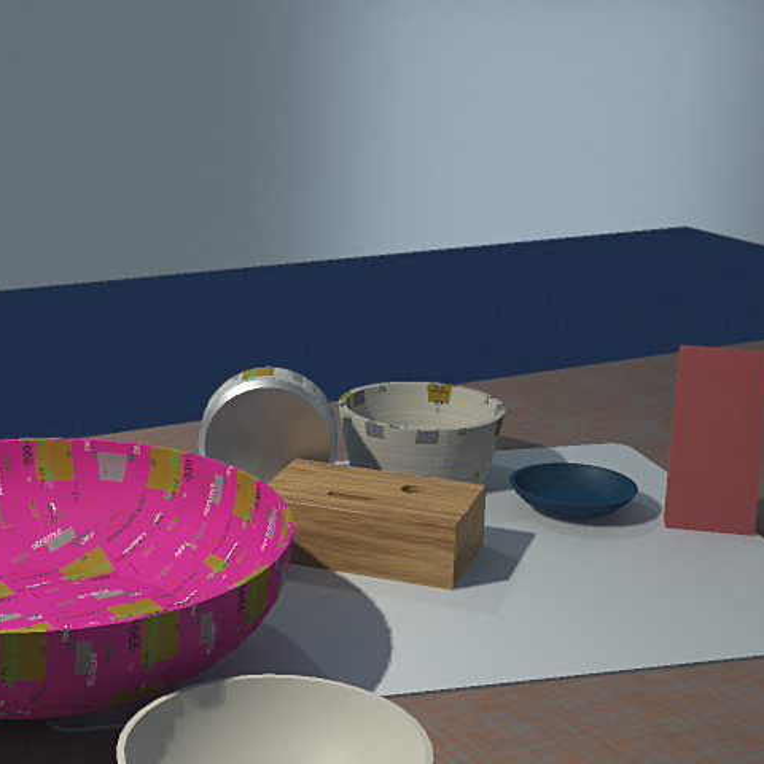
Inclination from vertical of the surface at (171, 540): 47 deg
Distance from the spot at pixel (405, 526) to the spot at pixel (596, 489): 19.5 centimeters
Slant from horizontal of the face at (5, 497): 62 deg
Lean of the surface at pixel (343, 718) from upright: 32 deg
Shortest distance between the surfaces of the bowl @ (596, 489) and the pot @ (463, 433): 1.9 centimeters
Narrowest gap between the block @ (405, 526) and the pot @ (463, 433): 4.6 centimeters
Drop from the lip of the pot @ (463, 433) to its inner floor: 4.2 centimeters
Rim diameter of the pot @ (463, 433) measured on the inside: 9.9 centimeters
